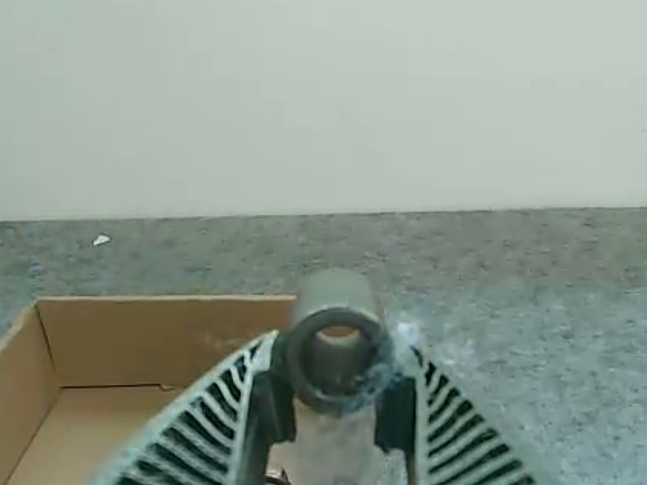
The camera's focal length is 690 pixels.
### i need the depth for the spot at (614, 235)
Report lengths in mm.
about 424 millimeters

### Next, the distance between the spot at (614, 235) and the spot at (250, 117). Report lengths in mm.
about 242 millimeters

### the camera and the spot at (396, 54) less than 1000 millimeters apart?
yes

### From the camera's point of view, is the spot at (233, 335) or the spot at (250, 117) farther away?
the spot at (250, 117)

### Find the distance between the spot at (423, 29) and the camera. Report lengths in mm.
about 408 millimeters

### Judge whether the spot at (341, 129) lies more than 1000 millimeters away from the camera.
no

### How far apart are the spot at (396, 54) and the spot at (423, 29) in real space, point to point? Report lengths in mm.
about 22 millimeters

